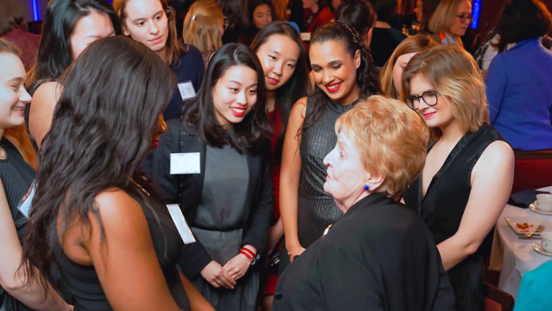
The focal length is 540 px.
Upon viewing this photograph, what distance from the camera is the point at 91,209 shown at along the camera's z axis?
123 cm

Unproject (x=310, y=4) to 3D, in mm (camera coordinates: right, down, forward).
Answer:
(407, -1790, 6430)

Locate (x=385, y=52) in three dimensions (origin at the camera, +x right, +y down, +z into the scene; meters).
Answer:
(0.90, -0.84, 4.43)

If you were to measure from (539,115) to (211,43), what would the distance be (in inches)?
92.2

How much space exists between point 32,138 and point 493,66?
295cm

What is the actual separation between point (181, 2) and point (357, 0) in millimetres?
3221

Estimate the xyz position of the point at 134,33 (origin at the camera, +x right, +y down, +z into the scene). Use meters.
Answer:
(-0.78, -0.67, 2.97)

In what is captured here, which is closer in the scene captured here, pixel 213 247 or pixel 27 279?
pixel 27 279

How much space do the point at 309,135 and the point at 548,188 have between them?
5.60 ft

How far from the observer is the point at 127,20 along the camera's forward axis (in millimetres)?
2943

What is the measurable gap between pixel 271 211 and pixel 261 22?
3.01m

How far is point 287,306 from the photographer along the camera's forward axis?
1.31 meters

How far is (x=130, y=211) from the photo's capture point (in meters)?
1.26

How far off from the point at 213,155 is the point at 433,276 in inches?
45.4

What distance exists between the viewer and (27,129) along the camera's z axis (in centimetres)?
212

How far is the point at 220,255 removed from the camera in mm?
2359

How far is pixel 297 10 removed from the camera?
22.0 feet

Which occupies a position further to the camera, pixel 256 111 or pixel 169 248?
pixel 256 111

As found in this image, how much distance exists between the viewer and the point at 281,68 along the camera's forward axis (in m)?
2.69

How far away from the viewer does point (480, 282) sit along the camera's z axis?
2.01m

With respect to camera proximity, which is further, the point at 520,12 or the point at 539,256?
the point at 520,12

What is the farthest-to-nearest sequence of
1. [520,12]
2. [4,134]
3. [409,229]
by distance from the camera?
[520,12] > [4,134] > [409,229]

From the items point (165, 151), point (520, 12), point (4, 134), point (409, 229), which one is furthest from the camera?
point (520, 12)
